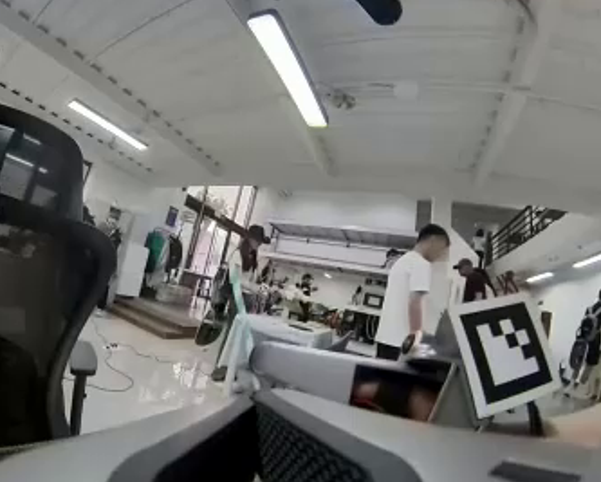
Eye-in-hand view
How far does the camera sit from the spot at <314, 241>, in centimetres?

About 355.4 cm

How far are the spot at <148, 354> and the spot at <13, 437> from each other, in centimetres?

About 235.1 cm

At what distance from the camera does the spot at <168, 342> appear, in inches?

About 115.6 in

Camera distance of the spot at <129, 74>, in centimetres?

About 236.9 cm

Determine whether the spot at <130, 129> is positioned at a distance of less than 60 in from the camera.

No

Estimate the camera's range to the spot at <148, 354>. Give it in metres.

About 2.336 m

